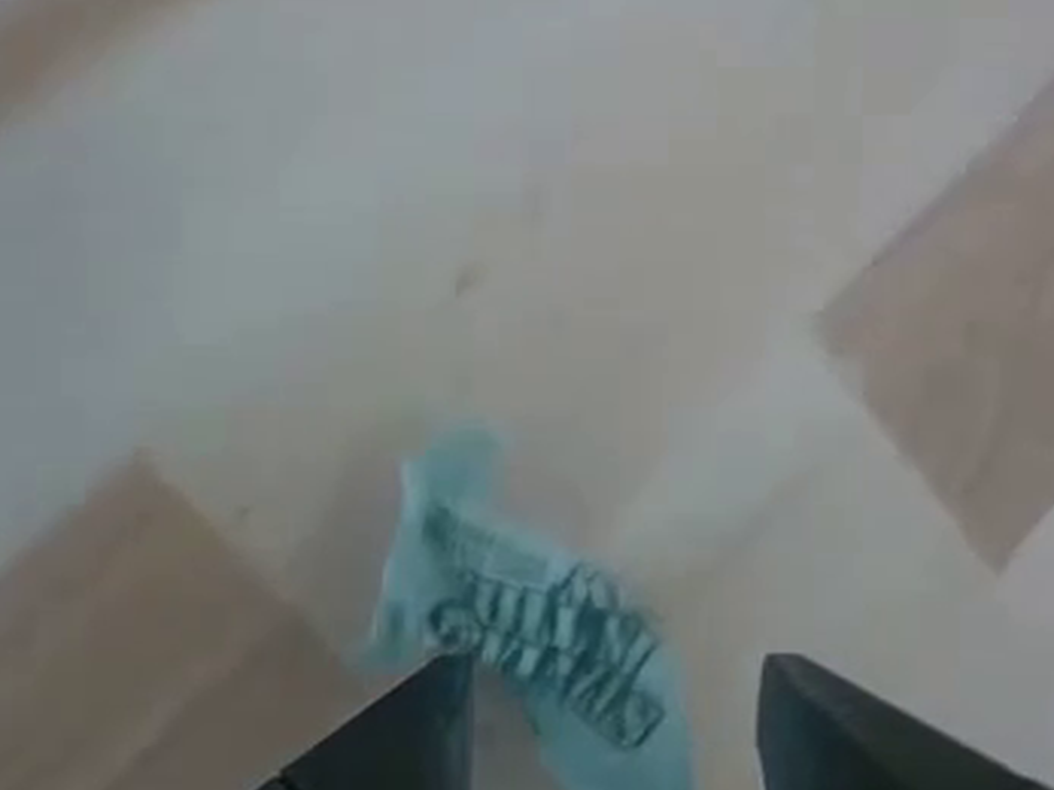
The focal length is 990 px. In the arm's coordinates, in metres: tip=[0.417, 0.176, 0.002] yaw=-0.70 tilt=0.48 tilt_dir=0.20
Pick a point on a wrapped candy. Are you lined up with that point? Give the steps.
Wrapped candy: at (530, 645)
Spot straight below the gripper: (608, 685)
Gap right in the image ≈ -0.009 m
Gap up in the image ≈ 0.004 m
Image right, in the arm's axes = (cos(yaw), sin(yaw)) = (cos(-0.70), sin(-0.70)) = (0.765, -0.644)
Image up, in the arm's axes = (-sin(yaw), cos(yaw)) = (0.644, 0.765)
Move = gap right × image right + gap up × image up = -0.009 × (0.765, -0.644) + 0.004 × (0.644, 0.765) = (-0.004, 0.009) m
Target = tip + move = (0.417, 0.176) + (-0.004, 0.009) = (0.413, 0.185) m
Distance to move = √((-0.004)² + 0.009²) = 0.010 m
Lined up (within 0.02 m)? 0.010 < 0.02, so yes
